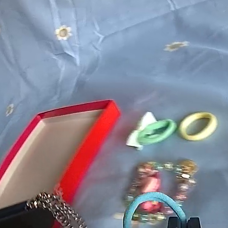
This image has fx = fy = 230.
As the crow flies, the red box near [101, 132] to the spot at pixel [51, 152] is 11.3 cm.
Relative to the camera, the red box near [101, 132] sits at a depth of 30.0 cm.
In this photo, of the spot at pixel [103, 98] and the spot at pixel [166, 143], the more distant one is the spot at pixel [103, 98].
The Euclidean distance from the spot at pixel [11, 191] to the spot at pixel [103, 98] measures 22.6 cm.
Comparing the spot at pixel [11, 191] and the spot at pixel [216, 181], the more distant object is the spot at pixel [11, 191].
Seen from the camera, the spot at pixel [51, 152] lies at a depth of 36.4 cm.
